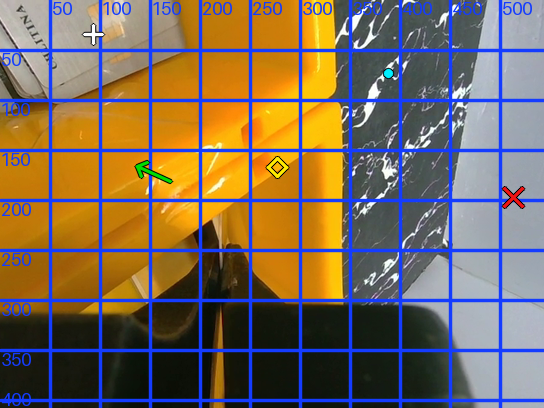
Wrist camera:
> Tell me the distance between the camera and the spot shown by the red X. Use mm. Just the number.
468
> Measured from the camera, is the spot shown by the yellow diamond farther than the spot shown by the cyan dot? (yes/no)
no
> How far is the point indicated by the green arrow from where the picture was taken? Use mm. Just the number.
80
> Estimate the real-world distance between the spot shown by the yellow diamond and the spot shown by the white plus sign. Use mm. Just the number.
72
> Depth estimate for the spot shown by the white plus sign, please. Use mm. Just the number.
111
